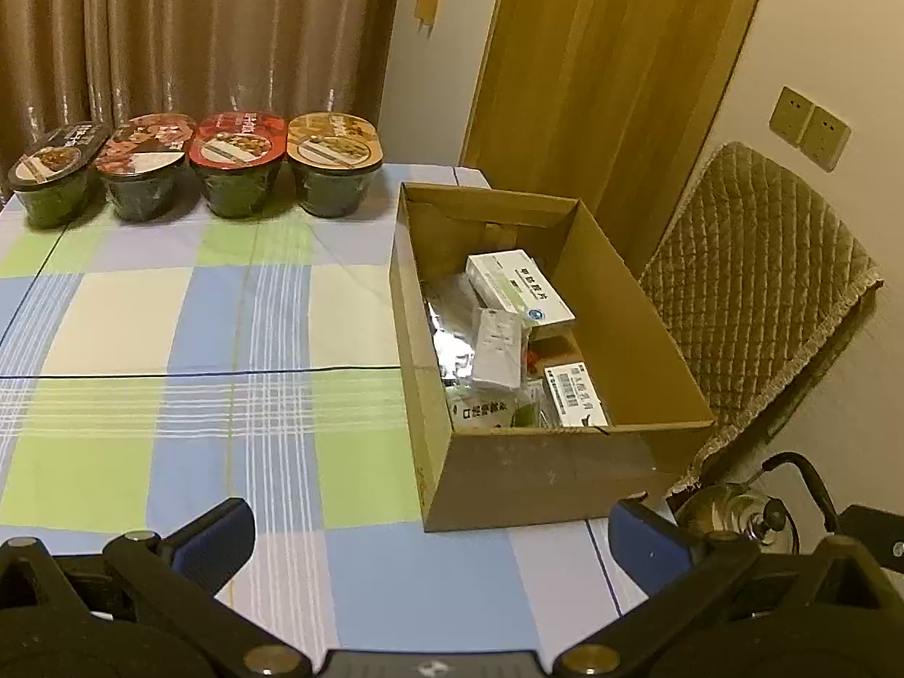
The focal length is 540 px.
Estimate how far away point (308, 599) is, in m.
0.364
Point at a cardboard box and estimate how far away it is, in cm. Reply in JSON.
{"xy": [553, 477], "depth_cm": 38.2}
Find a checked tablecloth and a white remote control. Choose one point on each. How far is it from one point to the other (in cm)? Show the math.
Checked tablecloth: pixel (152, 345), depth ~ 50.7 cm
White remote control: pixel (499, 345), depth ~ 46.0 cm
Offset across the image ~ 34.4 cm
Depth offset = 50.7 - 46.0 = 4.7 cm
Straight-line distance = sqrt(offset across the image**2 + depth offset**2) = sqrt(34.4**2 + 4.7**2) = 34.7 cm
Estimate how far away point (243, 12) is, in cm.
125.6
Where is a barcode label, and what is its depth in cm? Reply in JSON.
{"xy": [571, 393], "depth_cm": 47.2}
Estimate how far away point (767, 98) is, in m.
0.761
